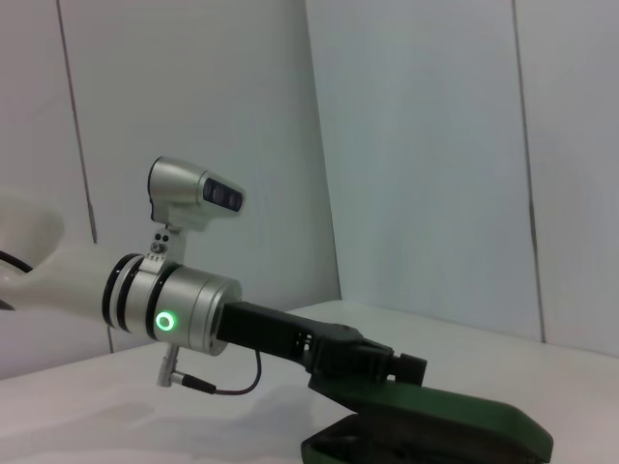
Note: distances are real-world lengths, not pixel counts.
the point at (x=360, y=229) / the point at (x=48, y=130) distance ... 43cm.
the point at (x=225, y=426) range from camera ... 51cm.
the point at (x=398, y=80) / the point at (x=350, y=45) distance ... 12cm.
